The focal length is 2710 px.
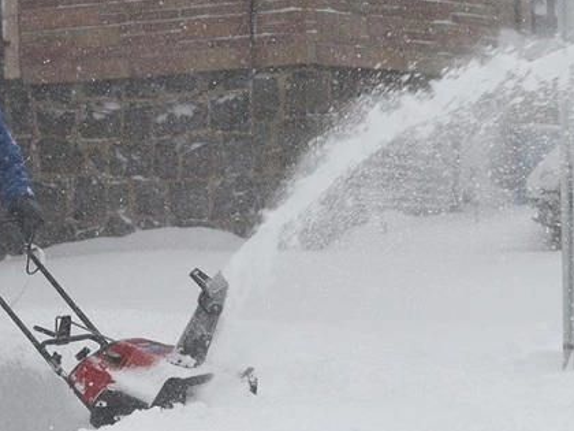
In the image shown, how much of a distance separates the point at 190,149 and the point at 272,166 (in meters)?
0.82

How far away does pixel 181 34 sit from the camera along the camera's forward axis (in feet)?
69.1

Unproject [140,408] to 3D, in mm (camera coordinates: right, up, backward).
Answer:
(-544, -714, -10038)

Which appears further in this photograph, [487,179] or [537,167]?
[487,179]

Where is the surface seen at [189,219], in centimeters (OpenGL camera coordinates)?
(-76, -3, -2114)

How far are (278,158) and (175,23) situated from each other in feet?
4.69

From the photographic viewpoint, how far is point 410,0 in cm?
2147

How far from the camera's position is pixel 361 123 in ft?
68.0

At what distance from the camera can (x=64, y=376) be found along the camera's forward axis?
10527mm

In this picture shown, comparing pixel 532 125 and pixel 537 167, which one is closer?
pixel 537 167

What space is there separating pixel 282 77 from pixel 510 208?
226cm

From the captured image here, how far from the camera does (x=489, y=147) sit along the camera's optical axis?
22668mm

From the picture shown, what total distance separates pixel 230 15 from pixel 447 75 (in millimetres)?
2233

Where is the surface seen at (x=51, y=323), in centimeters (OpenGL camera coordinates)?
(-131, -60, -1504)

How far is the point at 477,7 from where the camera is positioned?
22310mm

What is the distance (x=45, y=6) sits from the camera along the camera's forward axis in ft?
71.5

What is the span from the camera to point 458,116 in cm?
2019

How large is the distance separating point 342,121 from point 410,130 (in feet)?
5.94

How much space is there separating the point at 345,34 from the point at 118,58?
6.35 ft

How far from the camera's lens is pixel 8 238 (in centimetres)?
1164
